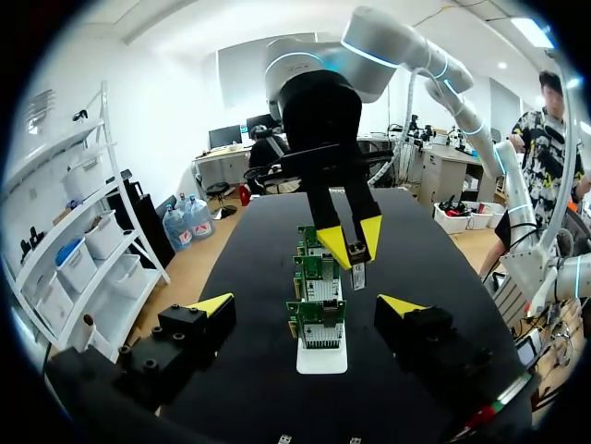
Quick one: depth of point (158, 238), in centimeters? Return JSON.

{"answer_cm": 147.5}

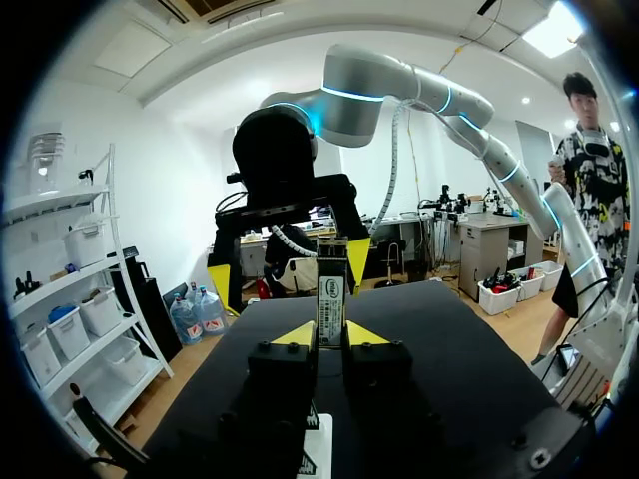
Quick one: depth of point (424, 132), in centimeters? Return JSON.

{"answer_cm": 261.3}

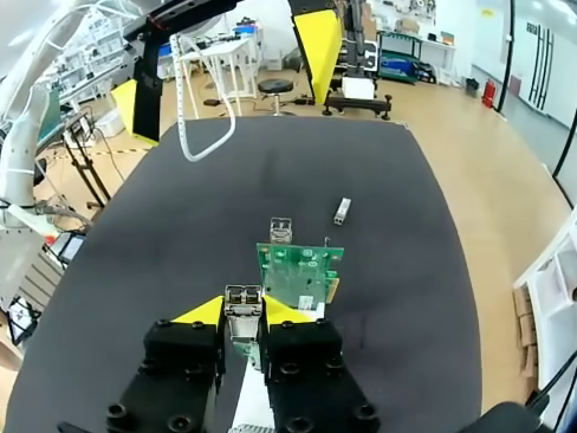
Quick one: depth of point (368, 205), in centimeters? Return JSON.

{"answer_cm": 41.6}

